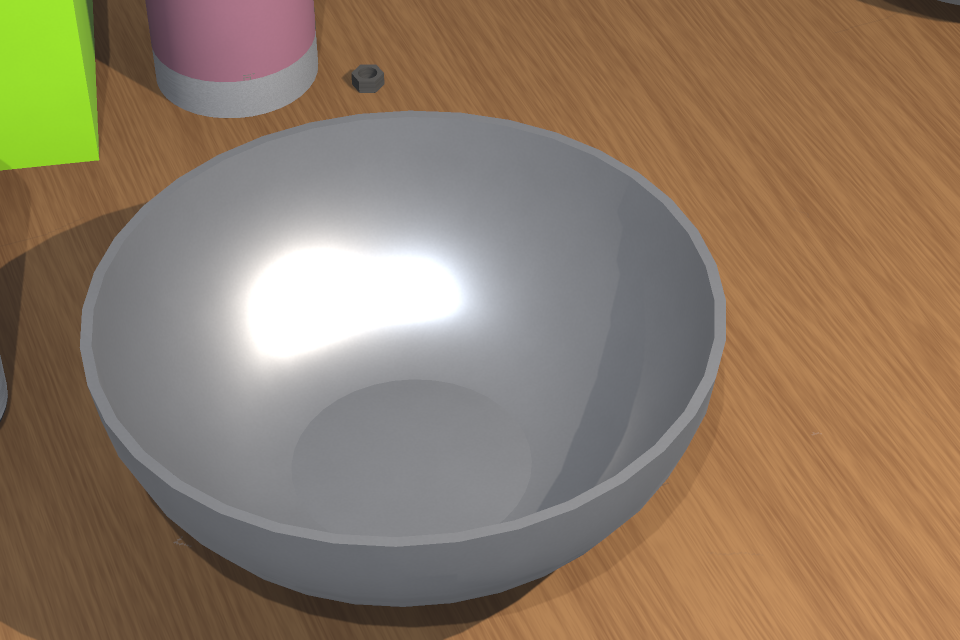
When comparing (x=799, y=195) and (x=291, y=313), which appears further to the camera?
(x=799, y=195)

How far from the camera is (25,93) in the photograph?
702 mm

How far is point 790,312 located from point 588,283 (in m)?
0.07

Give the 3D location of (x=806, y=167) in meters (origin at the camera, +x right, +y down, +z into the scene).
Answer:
(0.106, -0.050, 0.716)

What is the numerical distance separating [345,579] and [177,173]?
0.758 feet

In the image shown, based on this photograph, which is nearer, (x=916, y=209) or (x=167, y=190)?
(x=167, y=190)

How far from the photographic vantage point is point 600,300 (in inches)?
24.77

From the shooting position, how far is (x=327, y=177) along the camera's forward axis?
640mm

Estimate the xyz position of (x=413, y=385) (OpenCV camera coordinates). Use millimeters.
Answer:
(-19, 19, 637)

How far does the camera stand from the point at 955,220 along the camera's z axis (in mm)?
695

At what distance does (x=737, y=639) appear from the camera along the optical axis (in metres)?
0.57

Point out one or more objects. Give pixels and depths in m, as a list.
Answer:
- nut (367,78): 0.754 m

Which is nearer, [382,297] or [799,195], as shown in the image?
[382,297]

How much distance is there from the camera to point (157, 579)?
0.59 meters

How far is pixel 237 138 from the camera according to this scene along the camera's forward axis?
0.73 meters

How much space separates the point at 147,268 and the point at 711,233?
0.18 metres

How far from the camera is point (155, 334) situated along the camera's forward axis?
60.9 centimetres

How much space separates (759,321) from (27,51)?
0.24 meters
